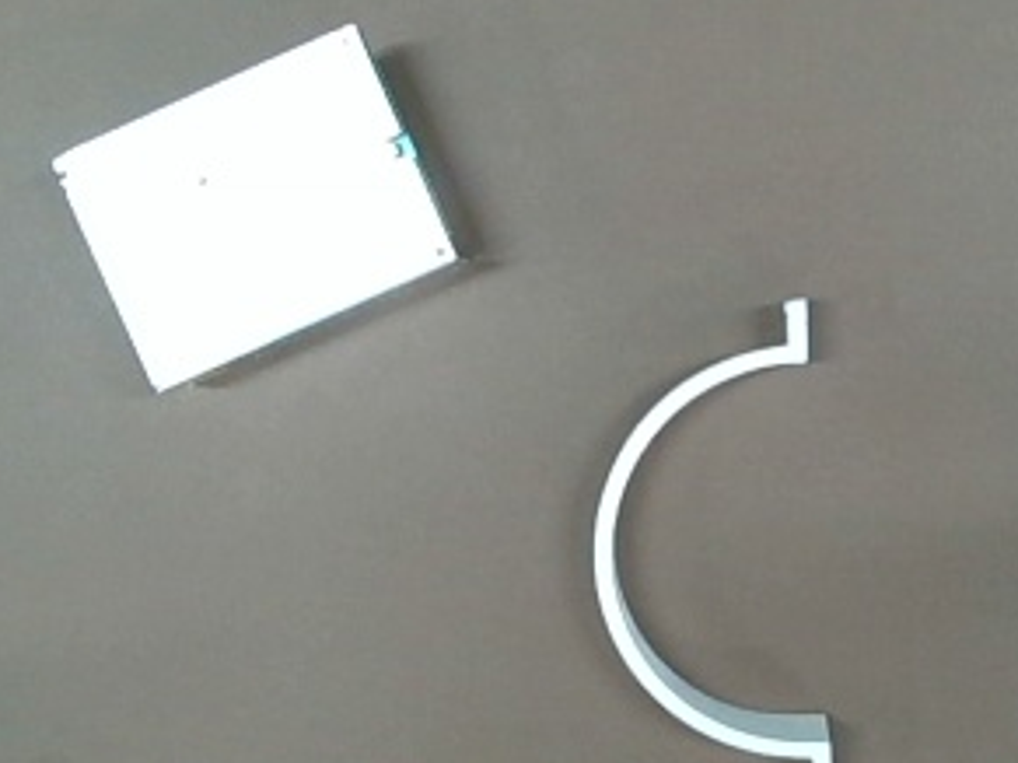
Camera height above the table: 56cm
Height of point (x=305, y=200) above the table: 4cm
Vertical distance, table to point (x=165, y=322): 4cm
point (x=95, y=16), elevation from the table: 0cm
